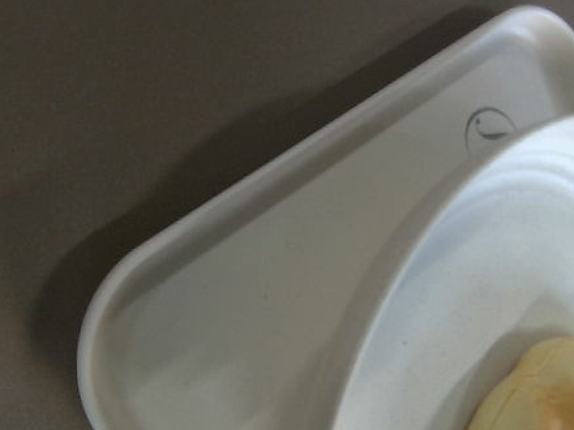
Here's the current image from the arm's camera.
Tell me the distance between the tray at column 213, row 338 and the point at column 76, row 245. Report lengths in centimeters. About 5.0 cm.
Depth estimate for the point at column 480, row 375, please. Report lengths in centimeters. It's about 20.3 cm away.
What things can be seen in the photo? A white tray with a small dark logo, a white dish, and part of a pale yellow item are in view.
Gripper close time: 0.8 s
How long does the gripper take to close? The gripper takes 0.8 s to close.
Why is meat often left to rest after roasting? Resting lets the juices settle back through the meat so that fewer run out when it is cut.
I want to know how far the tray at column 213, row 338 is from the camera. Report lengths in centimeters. Around 18.3 cm.
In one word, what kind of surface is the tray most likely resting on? Table
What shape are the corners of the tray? Smoothly rounded
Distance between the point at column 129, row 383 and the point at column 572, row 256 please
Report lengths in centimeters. About 15.7 cm, straight-line.
